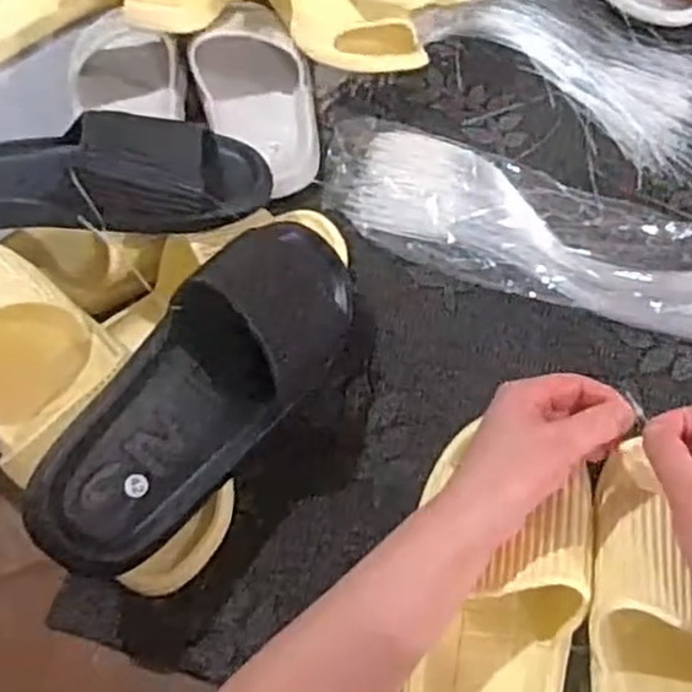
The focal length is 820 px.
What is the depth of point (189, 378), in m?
0.50
